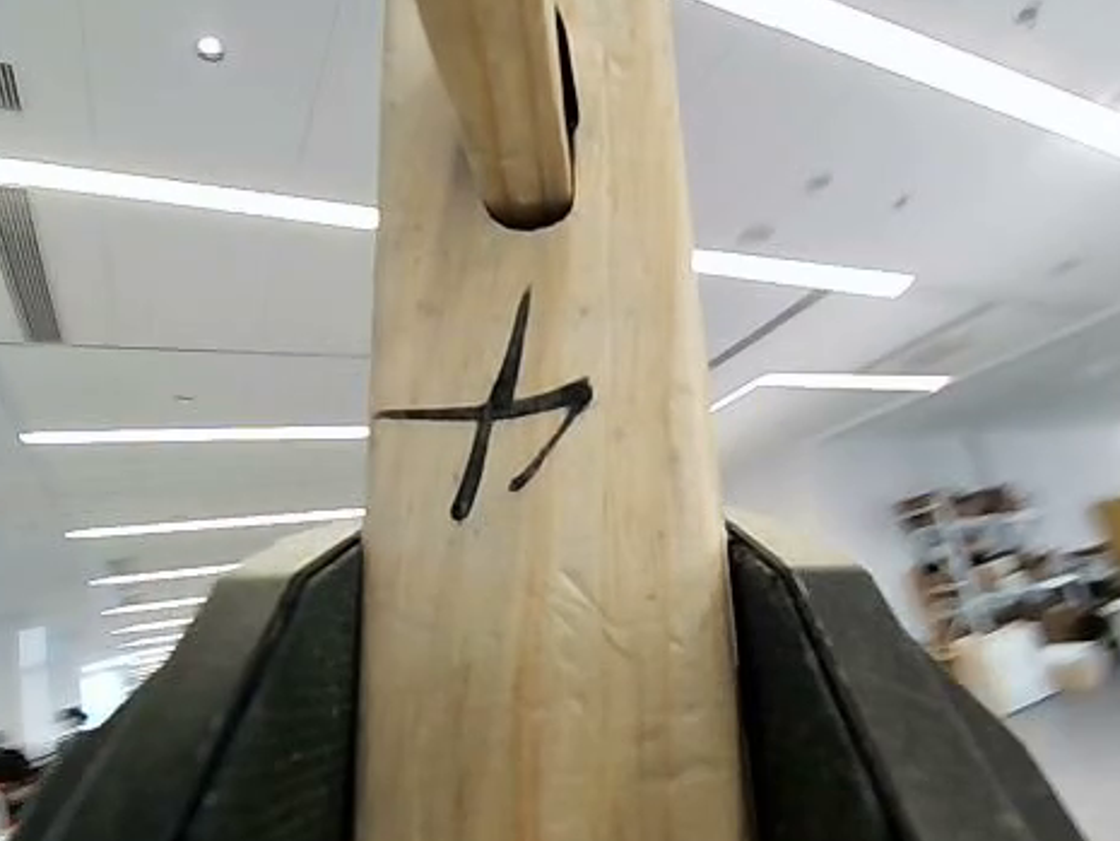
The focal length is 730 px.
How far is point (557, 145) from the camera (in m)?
0.08
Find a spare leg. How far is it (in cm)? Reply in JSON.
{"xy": [540, 357], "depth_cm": 8.7}
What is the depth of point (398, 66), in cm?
10.1
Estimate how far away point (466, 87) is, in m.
0.07
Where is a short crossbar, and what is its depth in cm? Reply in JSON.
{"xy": [485, 20], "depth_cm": 6.8}
